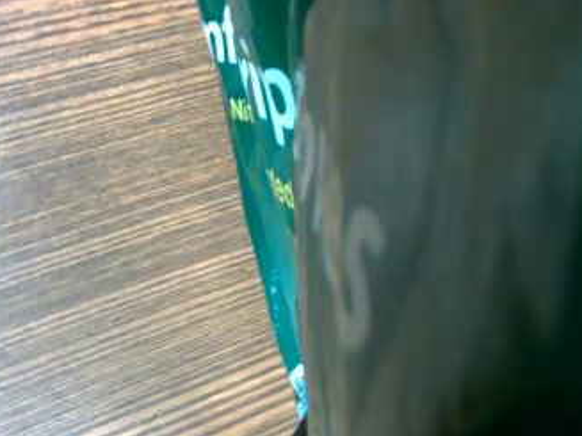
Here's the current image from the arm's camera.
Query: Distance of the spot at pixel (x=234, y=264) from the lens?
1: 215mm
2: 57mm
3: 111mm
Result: 1: 215mm
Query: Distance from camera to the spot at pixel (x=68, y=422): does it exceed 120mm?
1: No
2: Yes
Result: 2: Yes
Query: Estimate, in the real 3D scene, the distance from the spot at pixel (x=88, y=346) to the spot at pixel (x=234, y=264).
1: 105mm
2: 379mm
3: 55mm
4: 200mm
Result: 3: 55mm
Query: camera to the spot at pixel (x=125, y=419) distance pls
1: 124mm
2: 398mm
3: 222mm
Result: 3: 222mm
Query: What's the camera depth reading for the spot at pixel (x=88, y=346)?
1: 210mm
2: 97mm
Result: 1: 210mm
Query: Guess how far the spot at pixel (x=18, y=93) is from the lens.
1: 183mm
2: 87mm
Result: 1: 183mm
